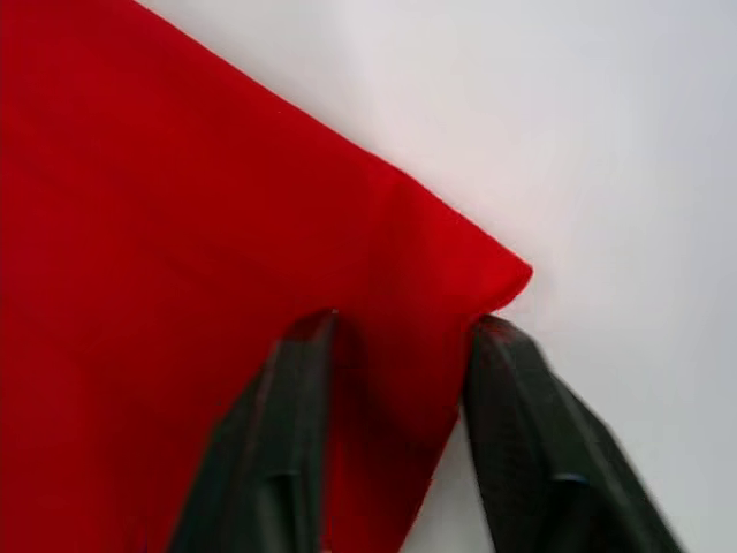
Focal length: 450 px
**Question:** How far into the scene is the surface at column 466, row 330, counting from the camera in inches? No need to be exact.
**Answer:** 3 in

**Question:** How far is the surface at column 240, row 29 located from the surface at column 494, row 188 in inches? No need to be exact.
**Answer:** 3 in

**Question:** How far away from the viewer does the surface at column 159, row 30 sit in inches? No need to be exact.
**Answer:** 4 in

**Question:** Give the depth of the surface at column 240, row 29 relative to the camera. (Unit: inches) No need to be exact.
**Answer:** 4 in

